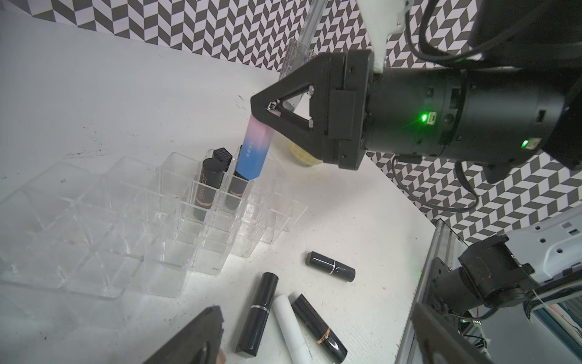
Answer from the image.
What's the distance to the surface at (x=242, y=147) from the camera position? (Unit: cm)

In this image, the depth of the surface at (x=242, y=147) is roughly 21.3 centimeters.

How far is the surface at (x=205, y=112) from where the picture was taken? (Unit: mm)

The surface at (x=205, y=112) has a depth from the camera of 401 millimeters.

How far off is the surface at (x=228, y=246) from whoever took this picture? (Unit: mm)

The estimated depth of the surface at (x=228, y=246) from the camera is 242 millimeters.

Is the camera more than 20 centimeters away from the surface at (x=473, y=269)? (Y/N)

Y

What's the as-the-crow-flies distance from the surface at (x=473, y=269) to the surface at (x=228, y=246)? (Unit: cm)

From the surface at (x=473, y=269) to the surface at (x=228, y=246) it is 36.3 centimeters.

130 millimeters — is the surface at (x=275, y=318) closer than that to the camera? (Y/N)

N

